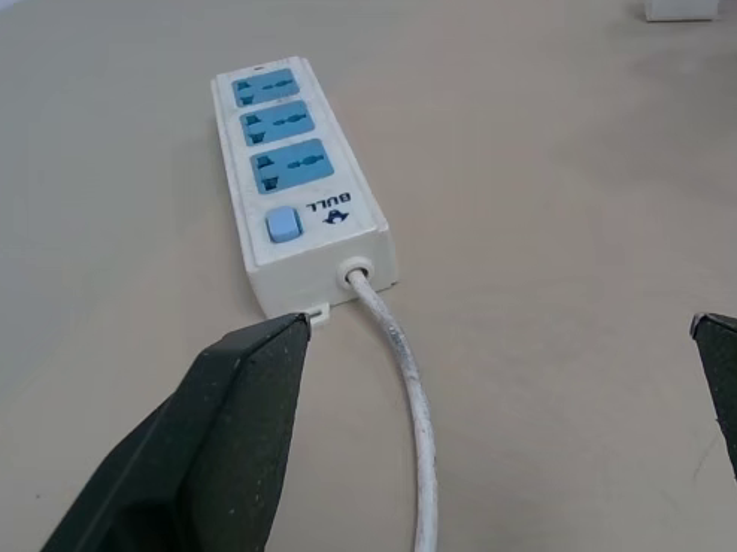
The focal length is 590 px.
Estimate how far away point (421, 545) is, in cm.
16.8
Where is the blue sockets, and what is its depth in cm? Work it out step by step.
Position in the image: (279, 123)
Edge pixels: (243, 131), (309, 114)
Size in pixels = √((309 − 243)² + (131 − 114)²) = 68 px
Real size ≈ 3.2 cm
Distance = focal length × real size / size in pixels = 590 × 3.2 / 68 = 27.8 cm
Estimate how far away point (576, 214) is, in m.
0.268
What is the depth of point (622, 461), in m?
0.187
